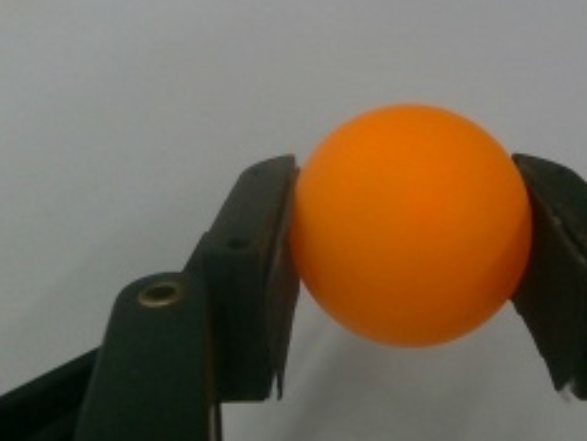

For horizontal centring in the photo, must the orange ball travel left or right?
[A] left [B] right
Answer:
[A] left
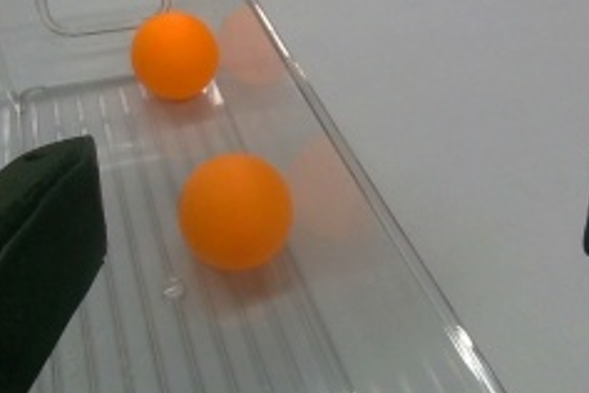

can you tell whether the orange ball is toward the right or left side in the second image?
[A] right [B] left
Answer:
[B] left
